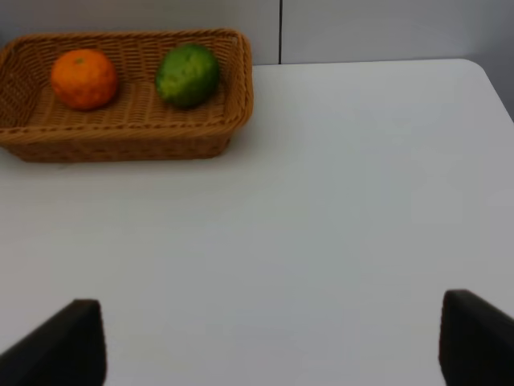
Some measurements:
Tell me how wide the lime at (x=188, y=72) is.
I'd put it at 6.9 cm.
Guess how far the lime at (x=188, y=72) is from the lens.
Somewhere near 55.9 cm.
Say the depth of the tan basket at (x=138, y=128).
Close to 49.1 cm.
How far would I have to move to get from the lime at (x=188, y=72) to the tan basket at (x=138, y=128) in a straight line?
Approximately 10.8 cm.
